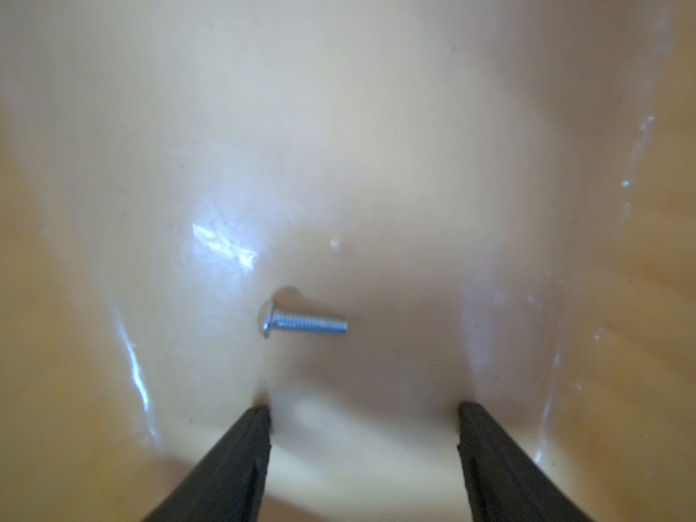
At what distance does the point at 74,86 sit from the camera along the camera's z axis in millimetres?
65

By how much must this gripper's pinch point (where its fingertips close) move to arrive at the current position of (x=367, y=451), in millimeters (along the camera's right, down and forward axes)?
(2, 11, 4)

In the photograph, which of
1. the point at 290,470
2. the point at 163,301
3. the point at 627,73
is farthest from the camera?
the point at 290,470

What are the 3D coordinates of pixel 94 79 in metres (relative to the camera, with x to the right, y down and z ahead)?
(-0.054, -0.036, 0.065)

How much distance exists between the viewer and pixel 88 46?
0.06 m

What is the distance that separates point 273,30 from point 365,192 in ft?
0.12

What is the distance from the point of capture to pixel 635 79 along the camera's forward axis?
6.1cm

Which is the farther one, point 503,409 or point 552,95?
point 503,409

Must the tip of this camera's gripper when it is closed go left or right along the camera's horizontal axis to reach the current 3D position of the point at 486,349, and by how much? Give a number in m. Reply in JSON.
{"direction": "right", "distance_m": 0.036}

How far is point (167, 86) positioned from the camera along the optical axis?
0.07m

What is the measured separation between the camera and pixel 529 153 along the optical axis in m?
0.07

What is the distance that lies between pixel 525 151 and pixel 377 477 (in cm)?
10.7

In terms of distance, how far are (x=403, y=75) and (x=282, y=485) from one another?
0.12 metres

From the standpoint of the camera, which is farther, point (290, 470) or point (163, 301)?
point (290, 470)

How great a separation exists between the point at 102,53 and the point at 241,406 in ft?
0.30

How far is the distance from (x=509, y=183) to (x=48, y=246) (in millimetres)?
115

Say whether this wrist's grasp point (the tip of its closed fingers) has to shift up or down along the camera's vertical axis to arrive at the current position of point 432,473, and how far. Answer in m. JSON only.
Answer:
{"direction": "down", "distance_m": 0.020}

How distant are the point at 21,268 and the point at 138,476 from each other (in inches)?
2.67

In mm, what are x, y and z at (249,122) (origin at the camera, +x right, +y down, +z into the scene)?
(-22, -29, 67)

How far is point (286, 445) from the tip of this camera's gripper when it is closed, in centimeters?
2.7

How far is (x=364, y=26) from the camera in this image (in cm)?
6.0

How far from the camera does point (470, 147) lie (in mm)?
67

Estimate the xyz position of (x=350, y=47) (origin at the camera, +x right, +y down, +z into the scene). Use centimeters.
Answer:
(0.1, -4.2, 6.2)

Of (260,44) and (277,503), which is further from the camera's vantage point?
(277,503)

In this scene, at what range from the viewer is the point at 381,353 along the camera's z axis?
0.284 feet

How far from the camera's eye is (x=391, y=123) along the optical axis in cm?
6.6

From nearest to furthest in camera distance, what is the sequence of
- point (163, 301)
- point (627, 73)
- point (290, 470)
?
point (627, 73)
point (163, 301)
point (290, 470)
